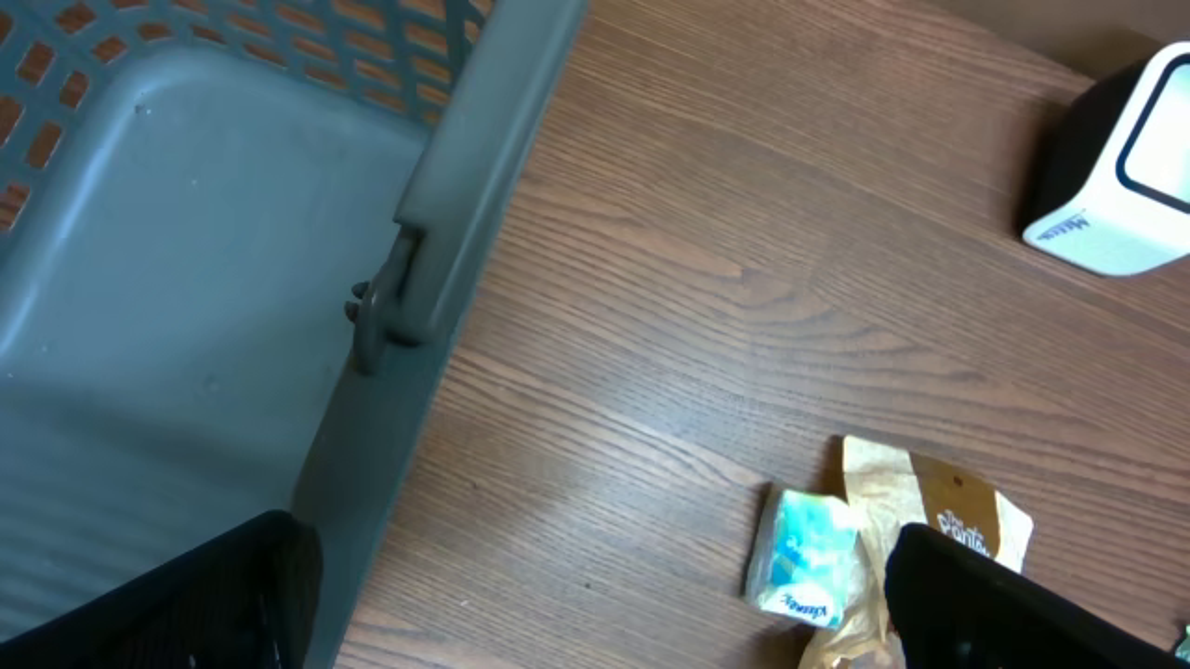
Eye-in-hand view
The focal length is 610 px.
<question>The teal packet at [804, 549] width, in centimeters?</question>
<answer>5.8 centimeters</answer>
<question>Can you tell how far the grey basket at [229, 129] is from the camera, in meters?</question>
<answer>0.348 meters</answer>
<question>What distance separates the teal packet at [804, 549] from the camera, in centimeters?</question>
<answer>35.2 centimeters</answer>
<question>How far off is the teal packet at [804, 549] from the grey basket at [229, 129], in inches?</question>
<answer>16.3 inches</answer>
